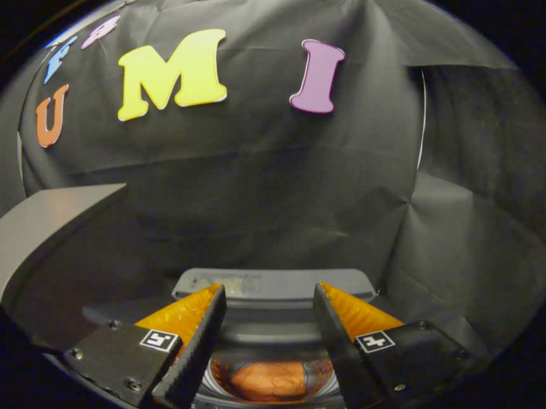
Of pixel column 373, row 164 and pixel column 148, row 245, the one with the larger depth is pixel column 148, row 245.
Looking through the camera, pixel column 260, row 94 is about 48 centimetres away.
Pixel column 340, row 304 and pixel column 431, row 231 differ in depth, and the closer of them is pixel column 340, row 304.
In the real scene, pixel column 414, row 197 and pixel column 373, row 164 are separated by 19 centimetres, point to point.
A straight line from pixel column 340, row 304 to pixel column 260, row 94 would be 56 centimetres long.
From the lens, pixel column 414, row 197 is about 55 centimetres away.
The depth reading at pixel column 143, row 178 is 57 centimetres.
